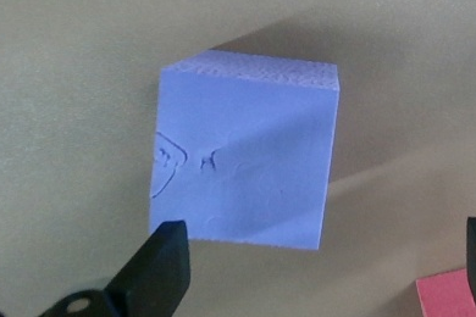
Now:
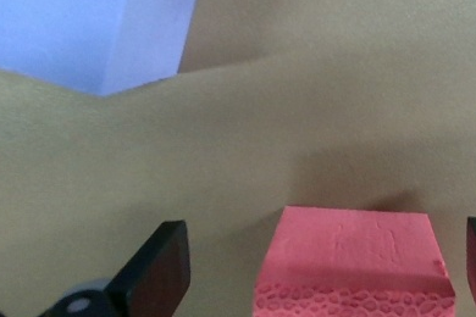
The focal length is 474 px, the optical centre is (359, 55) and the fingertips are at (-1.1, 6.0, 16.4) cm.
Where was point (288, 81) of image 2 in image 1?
[412, 174]
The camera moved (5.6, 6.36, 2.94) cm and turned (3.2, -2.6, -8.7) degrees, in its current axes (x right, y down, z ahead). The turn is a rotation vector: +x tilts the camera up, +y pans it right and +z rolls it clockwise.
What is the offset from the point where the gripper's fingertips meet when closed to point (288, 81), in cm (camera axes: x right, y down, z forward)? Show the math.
In image 1: (412, 174)
Lens distortion: small
Corrected for the turn = (412, 174) rotated by (-3.2, 2.6, 8.7) degrees = (414, 212)
Parallax in y = 212 - 81 = 131 px
Pixels from centre = 212 - 55 = 157 px
Depth = (focal length * move down - pixels from centre * move ahead) / parallax = (474 * 6.36 - 157 * 2.94) / 131 = (3014.64 - 461.58) / 131 = 2553.06 / 131 = 19.5 cm
Right of the camera = (x - centre x) * depth / focal length = (288 - 359) * 19.5 / 474 = -2.9 cm
Down from the camera = (y - centre y) * depth / focal length = (81 - 55) * 19.5 / 474 = 1.1 cm
Offset = (right, down, depth) - fingertips = (-2.9, 1.1, 19.5) - (-1.1, 6.0, 16.4) = (-1.8, -4.9, 3.1) cm
Between the fingers? no
